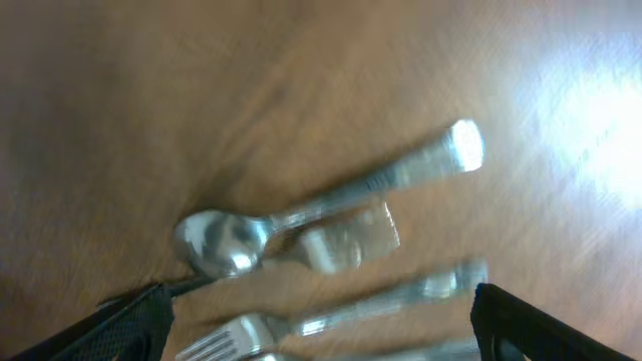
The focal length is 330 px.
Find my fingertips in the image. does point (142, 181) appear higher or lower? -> higher
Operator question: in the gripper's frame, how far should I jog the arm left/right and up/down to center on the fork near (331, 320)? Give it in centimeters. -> right: 0.8 centimeters / down: 9.4 centimeters
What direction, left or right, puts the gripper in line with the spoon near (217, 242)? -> left
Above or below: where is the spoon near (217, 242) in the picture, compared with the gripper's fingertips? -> above
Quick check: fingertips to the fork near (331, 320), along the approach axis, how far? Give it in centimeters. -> approximately 7.7 centimeters
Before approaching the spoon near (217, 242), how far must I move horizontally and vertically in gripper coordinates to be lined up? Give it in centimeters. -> left: 6.2 centimeters / down: 4.6 centimeters
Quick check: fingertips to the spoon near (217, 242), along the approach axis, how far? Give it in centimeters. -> approximately 9.3 centimeters
